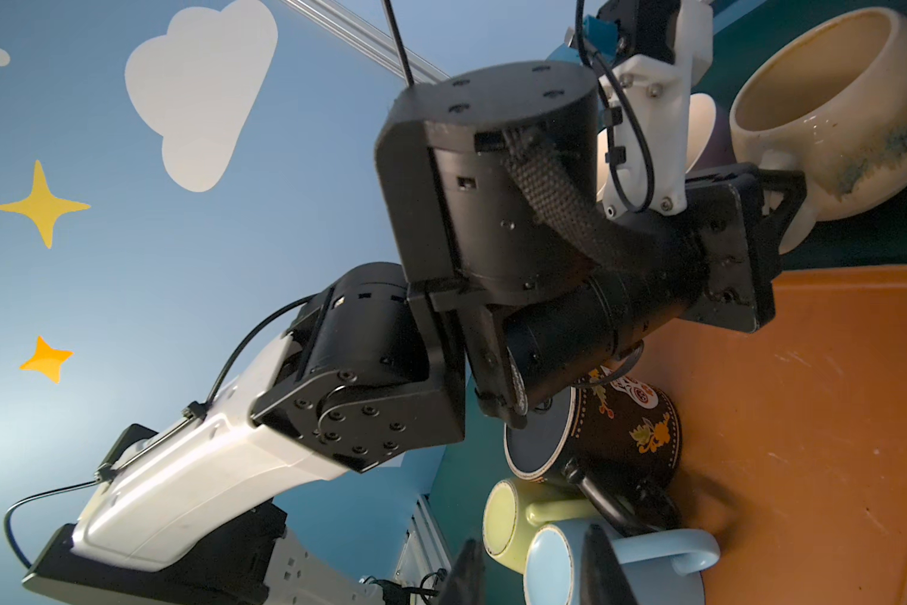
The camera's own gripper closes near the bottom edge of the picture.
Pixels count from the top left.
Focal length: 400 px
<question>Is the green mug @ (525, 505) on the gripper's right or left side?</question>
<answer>right</answer>
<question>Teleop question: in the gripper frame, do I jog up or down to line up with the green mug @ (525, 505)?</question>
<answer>down</answer>
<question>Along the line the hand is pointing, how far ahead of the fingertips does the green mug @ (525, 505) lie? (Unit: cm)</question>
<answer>17.2</answer>
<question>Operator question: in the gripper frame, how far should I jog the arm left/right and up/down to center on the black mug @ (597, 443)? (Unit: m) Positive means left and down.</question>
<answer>(-0.063, 0.111)</answer>
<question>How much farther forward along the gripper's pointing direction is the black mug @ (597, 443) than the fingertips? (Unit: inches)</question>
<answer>6.7</answer>
